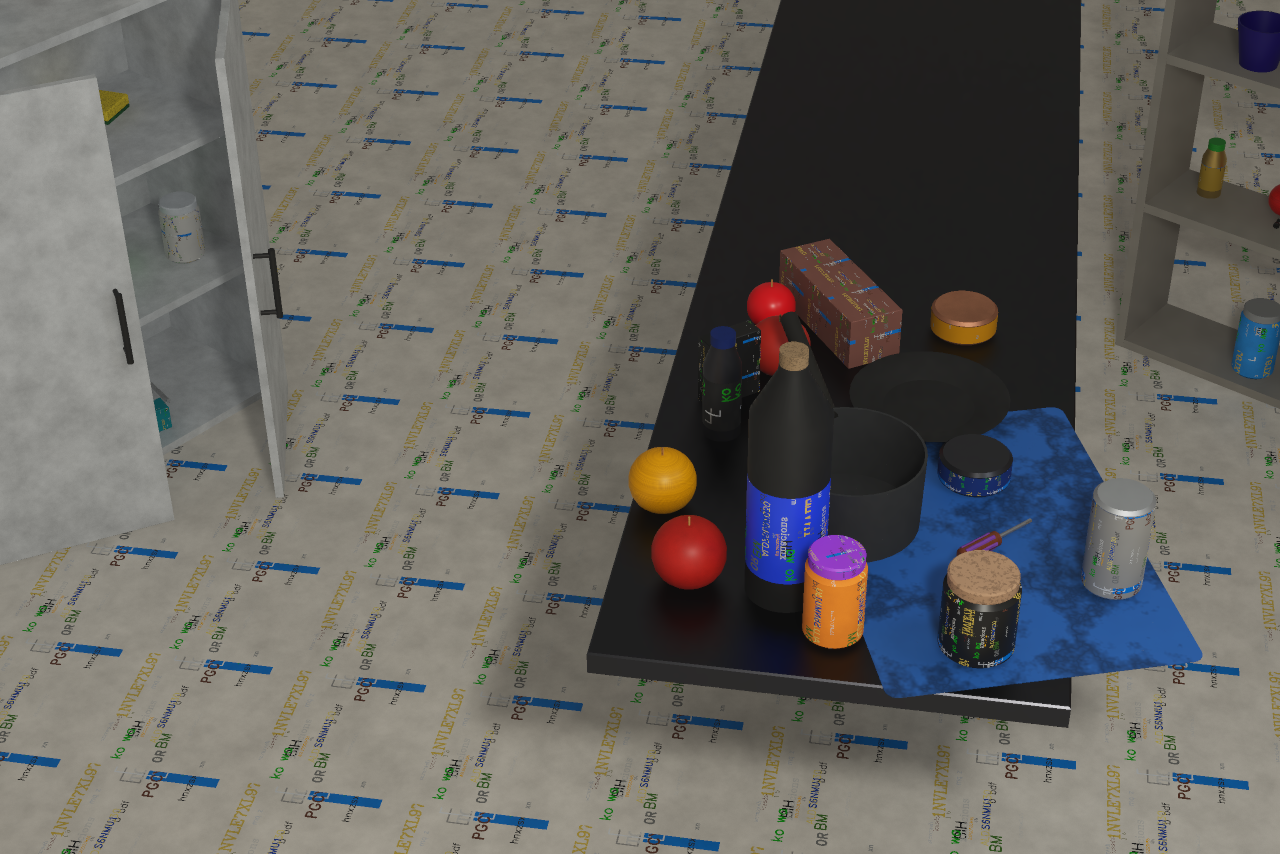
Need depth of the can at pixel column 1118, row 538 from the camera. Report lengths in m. About 2.2 m.
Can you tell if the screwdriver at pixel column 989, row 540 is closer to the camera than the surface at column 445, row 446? Yep.
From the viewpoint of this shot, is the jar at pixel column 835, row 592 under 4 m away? Yep.
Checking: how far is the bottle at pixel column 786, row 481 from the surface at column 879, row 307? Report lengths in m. About 0.5 m.
